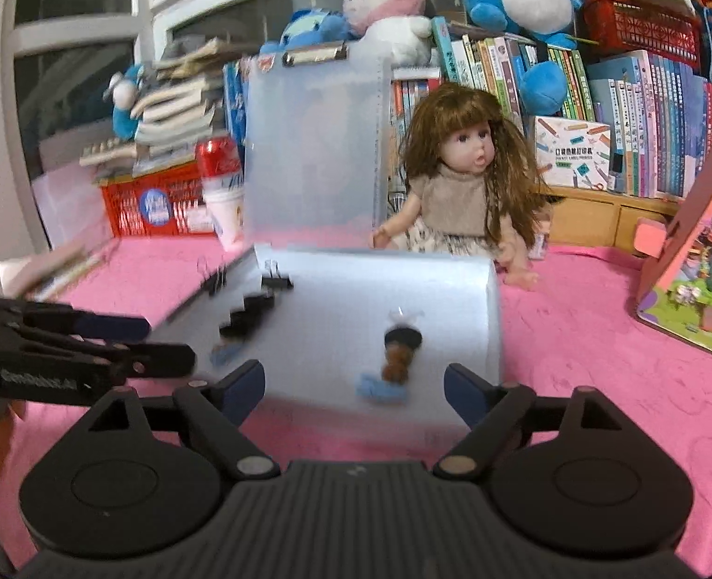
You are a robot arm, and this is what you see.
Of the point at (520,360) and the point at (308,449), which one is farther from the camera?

the point at (520,360)

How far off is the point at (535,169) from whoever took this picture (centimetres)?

approx. 36.8 centimetres

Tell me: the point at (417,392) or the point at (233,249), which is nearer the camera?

the point at (417,392)

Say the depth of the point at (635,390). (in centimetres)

approx. 21.1 centimetres

